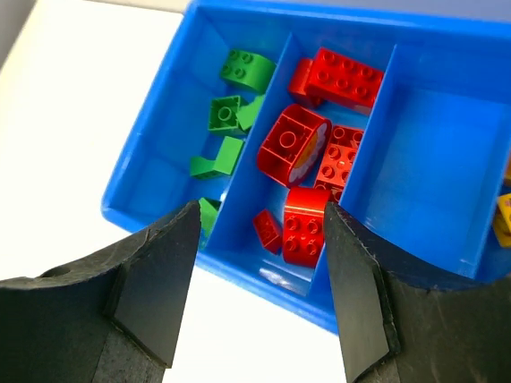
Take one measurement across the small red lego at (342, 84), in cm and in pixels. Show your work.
Real size ≈ 3.6 cm
Edge pixels: (336, 103), (351, 59)
Size in the image = sqrt((351 - 336)^2 + (103 - 59)^2) = 46 px
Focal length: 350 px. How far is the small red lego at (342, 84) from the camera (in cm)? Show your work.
Depth = focal length * real size / size in the image = 350 * 3.6 / 46 = 27.4 cm
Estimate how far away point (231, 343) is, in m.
0.293
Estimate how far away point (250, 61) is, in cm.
33.0
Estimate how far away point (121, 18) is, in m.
0.459
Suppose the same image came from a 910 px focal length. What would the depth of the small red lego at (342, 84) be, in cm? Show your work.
Depth = focal length * real size / size in the image = 910 * 3.6 / 46 = 71.2 cm
